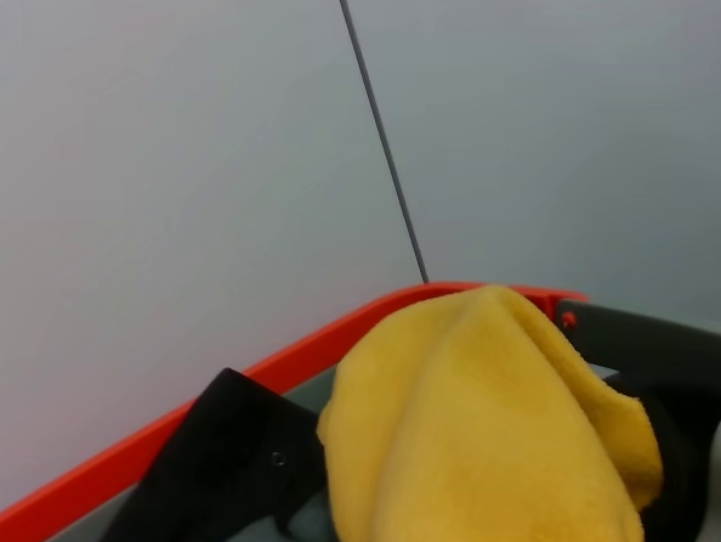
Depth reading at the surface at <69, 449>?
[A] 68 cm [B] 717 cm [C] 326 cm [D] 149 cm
A

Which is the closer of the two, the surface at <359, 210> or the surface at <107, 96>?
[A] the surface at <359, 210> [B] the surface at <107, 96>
B

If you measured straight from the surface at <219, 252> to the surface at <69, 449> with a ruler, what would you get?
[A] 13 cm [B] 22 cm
B

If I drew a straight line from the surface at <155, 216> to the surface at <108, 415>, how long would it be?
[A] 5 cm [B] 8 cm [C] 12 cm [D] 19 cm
D

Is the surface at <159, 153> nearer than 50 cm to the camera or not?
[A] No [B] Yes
A

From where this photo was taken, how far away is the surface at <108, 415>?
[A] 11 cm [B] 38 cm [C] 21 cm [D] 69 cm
D

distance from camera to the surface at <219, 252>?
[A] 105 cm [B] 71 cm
B

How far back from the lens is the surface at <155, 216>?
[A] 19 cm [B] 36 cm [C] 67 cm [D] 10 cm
C

